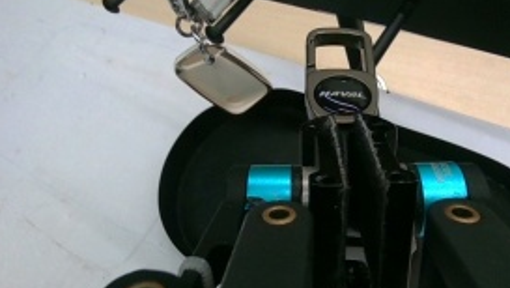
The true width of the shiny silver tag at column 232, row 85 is 35 mm.
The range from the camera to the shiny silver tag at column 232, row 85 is 287 mm.
